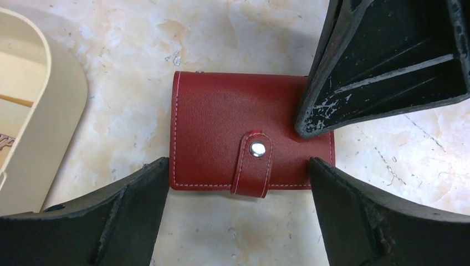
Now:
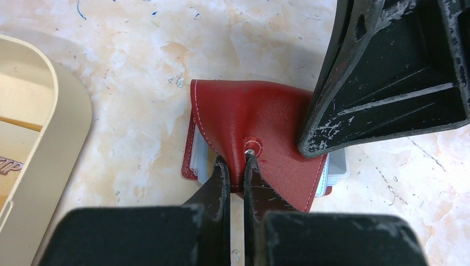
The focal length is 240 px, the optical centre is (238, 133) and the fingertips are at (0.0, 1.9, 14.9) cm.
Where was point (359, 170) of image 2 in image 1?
[358, 150]
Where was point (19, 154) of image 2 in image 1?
[13, 130]
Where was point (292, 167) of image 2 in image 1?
[289, 148]
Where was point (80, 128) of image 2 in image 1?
[74, 105]
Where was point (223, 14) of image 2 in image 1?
out of view
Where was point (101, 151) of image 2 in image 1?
[97, 129]
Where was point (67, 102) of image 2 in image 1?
[60, 79]
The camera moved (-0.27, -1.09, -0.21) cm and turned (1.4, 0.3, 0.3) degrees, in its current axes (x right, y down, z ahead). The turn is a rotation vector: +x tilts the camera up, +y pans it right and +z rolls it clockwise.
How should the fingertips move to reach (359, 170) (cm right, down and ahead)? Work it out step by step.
In image 1: (358, 150)
Lens distortion: small
With the camera's turn undone = (358, 150) rotated by (-1.4, -0.3, -0.3) degrees = (357, 155)
Disparity in y = 155 - 170 = -15 px
Pixels from centre = 155 - 133 = 22 px
Depth = (focal length * move down - pixels from centre * move ahead) / disparity = (240 * (-1.09) - 22 * (-0.21)) / (-15) = (-261.6 - (-4.62)) / (-15) = -256.98 / (-15) = 17.1 cm
Right of the camera = (x - centre x) * depth / focal length = (359 - 238) * 17.1 / 240 = 8.6 cm
Down from the camera = (y - centre y) * depth / focal length = (170 - 133) * 17.1 / 240 = 2.6 cm
From the fingertips = (right, down, depth) - fingertips = (8.6, 2.6, 17.1) - (0.0, 1.9, 14.9) = (8.6, 0.7, 2.2) cm
Between the fingers? no
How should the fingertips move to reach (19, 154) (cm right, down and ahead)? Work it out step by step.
In image 1: (13, 130)
Lens distortion: small
With the camera's turn undone = (13, 130) rotated by (-1.4, -0.3, -0.3) degrees = (11, 137)
Disparity in y = 137 - 154 = -17 px
Pixels from centre = 137 - 133 = 4 px
Depth = (focal length * move down - pixels from centre * move ahead) / disparity = (240 * (-1.09) - 4 * (-0.21)) / (-17) = (-261.6 - (-0.84)) / (-17) = -260.76 / (-17) = 15.3 cm
Right of the camera ≈ -14.2 cm
Down from the camera ≈ 1.4 cm
From the fingertips = (right, down, depth) - fingertips = (-14.2, 1.4, 15.3) - (0.0, 1.9, 14.9) = (-14.2, -0.5, 0.4) cm
Between the fingers? no
